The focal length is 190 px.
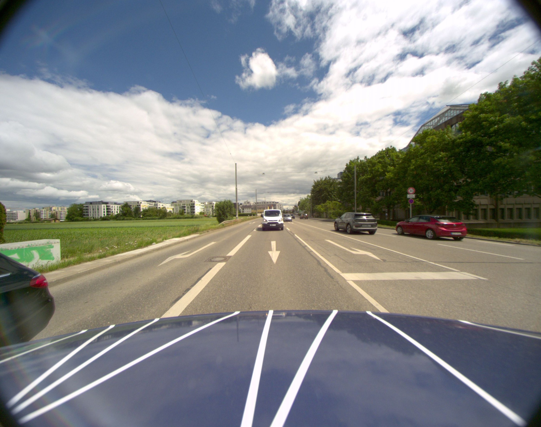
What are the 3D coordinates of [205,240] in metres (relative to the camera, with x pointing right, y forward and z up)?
(-4.21, 12.10, -1.59)

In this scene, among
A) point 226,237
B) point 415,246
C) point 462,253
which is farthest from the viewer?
point 226,237

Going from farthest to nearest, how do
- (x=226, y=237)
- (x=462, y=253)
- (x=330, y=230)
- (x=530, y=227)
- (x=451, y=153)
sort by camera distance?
1. (x=530, y=227)
2. (x=451, y=153)
3. (x=330, y=230)
4. (x=226, y=237)
5. (x=462, y=253)

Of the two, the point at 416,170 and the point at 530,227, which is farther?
the point at 530,227

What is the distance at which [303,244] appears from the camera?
988 cm

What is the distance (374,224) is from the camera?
11.3 meters

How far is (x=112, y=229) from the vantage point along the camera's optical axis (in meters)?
39.0

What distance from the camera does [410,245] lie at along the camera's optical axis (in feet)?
31.0

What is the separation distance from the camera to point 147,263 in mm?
6650

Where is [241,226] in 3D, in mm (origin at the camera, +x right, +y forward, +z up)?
(-3835, 24272, -1398)

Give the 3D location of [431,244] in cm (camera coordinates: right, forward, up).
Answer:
(827, 981, -148)

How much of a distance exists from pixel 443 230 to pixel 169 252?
1377cm

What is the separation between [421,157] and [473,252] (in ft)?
69.4

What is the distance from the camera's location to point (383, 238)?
12.0 m

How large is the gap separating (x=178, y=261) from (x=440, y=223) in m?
13.5

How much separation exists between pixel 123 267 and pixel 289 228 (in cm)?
1630

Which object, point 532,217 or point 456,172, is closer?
point 456,172

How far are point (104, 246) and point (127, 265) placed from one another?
38.1ft

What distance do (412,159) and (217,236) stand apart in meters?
25.6

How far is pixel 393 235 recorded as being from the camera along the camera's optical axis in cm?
1358

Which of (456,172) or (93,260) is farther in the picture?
(456,172)

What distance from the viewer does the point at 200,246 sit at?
9.81 meters

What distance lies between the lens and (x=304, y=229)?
737 inches
